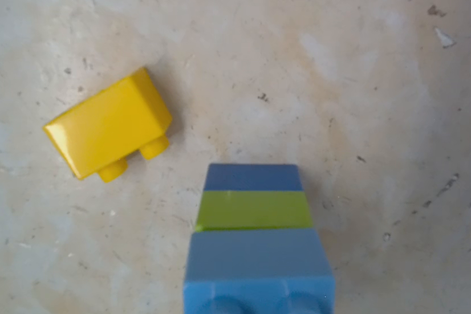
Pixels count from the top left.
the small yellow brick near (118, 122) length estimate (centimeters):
3
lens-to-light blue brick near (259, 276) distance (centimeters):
8
